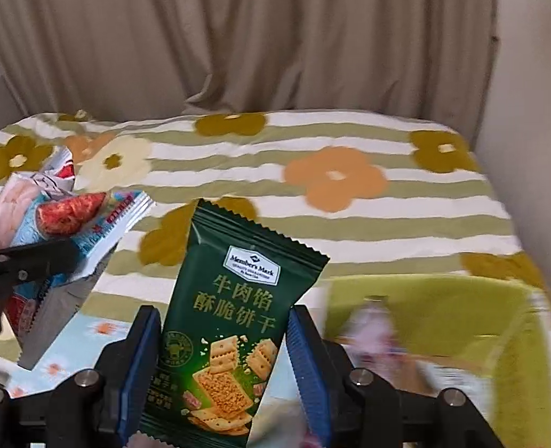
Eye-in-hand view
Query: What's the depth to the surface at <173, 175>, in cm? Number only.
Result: 91.1
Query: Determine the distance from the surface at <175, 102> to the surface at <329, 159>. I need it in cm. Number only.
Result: 72.3
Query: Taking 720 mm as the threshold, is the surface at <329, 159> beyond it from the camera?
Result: yes
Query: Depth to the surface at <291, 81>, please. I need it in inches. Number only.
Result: 48.1
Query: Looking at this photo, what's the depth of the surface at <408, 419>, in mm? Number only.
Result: 68
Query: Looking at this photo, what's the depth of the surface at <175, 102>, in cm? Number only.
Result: 125.7
